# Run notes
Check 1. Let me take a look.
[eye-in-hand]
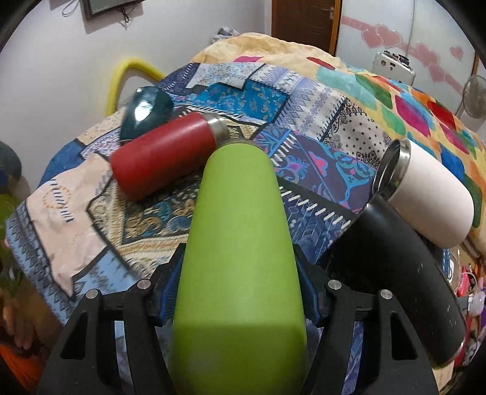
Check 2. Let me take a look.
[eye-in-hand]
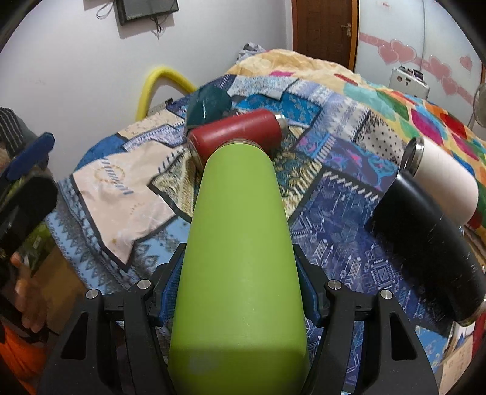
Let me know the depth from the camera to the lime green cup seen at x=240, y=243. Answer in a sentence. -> I'd estimate 3.1 inches.
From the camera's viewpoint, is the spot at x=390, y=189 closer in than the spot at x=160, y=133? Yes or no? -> yes
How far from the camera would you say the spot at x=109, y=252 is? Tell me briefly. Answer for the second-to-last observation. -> Roughly 5.9 inches.
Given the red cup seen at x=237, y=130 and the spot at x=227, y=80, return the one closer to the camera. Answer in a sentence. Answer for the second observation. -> Pretty sure it's the red cup seen at x=237, y=130.
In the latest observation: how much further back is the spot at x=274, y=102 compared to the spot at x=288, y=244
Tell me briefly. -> 14.8 inches.
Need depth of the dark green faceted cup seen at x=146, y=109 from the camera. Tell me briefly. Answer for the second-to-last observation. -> Depth: 8.0 inches.
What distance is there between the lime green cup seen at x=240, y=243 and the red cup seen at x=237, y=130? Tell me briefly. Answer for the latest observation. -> approx 6.0 inches
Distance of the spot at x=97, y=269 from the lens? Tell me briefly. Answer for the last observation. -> Somewhere near 6.9 inches.
